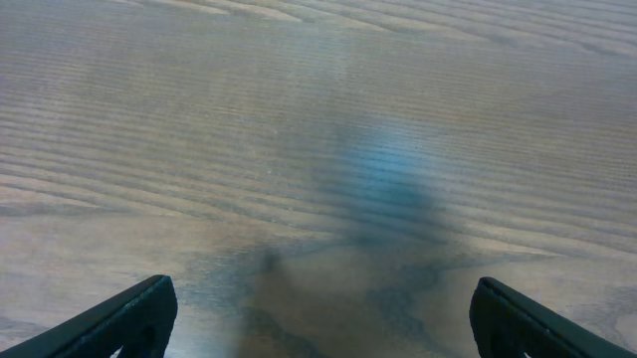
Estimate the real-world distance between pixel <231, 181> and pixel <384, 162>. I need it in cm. 9.8 centimetres
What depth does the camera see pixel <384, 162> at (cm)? 20.9 centimetres
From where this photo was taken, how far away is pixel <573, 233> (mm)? 192 millimetres
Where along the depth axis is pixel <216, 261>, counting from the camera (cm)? 17.7 centimetres
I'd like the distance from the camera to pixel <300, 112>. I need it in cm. 22.5 centimetres
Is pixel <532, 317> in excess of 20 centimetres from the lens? no
